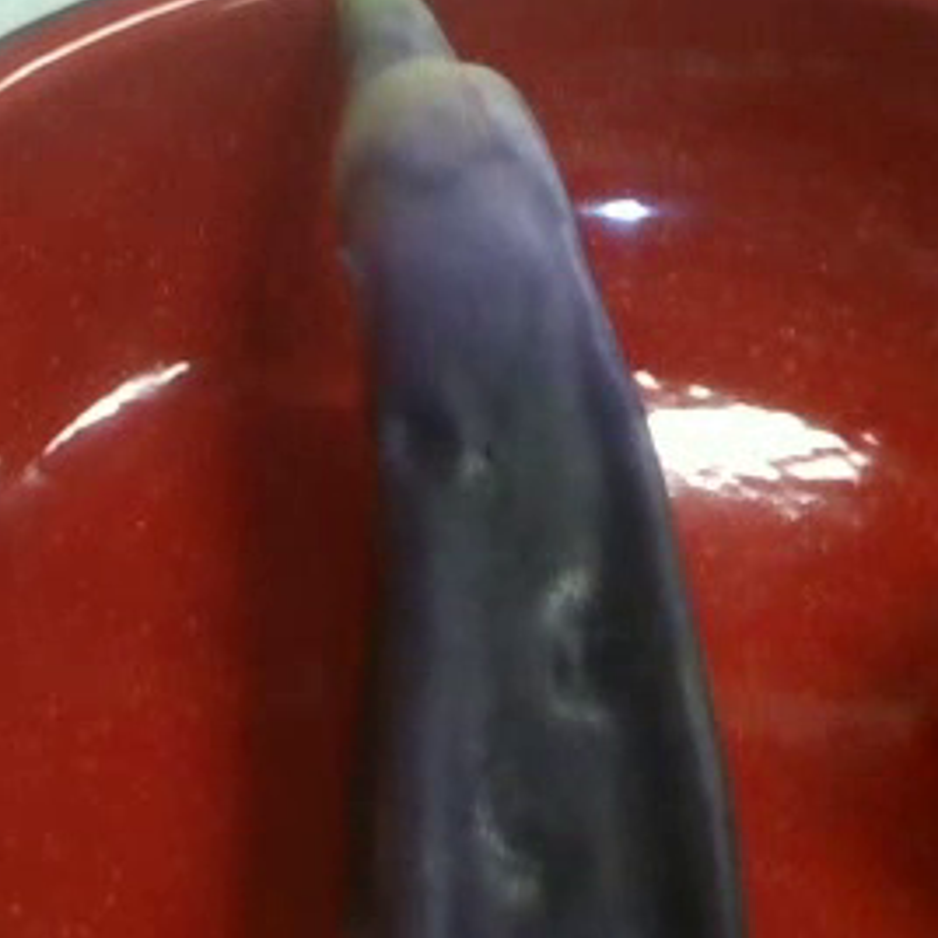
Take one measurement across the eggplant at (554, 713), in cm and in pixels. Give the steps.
True size ≈ 3.0 cm
Endpoints: (377, 728), (705, 702)
Size in the image = √((705 - 377)² + (728 - 702)²) = 329 px
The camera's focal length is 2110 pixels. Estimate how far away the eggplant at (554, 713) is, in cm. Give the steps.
Depth = focal length · true size / size in the image = 2110 · 3.0 / 329 = 19.2 cm
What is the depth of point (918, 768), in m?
0.243
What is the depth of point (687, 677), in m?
0.196
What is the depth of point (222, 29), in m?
0.250
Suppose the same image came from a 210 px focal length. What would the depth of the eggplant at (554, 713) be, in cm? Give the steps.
Depth = focal length · true size / size in the image = 210 · 3.0 / 329 = 1.9 cm
